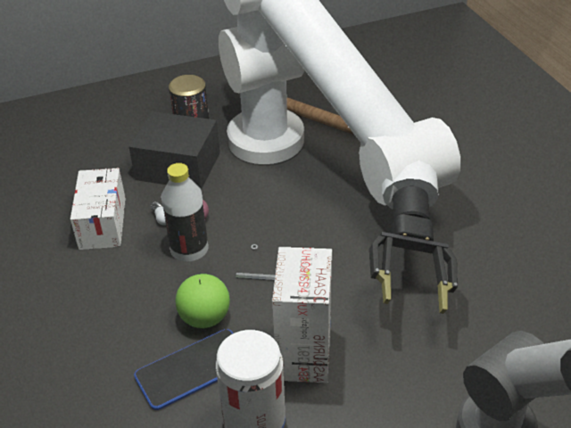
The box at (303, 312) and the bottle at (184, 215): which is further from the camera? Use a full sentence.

Depth comparison of the box at (303, 312) and the bottle at (184, 215): the farther is the bottle.

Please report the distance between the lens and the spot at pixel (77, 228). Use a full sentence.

Along the camera's viewing axis, the spot at pixel (77, 228) is 1.27 m out.

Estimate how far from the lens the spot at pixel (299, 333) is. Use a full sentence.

The camera is separated from the spot at pixel (299, 333) by 1.03 m.

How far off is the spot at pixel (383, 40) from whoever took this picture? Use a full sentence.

The depth of the spot at pixel (383, 40) is 1.77 m.

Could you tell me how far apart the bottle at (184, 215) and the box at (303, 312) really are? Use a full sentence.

Between the bottle at (184, 215) and the box at (303, 312), the distance is 0.30 m.

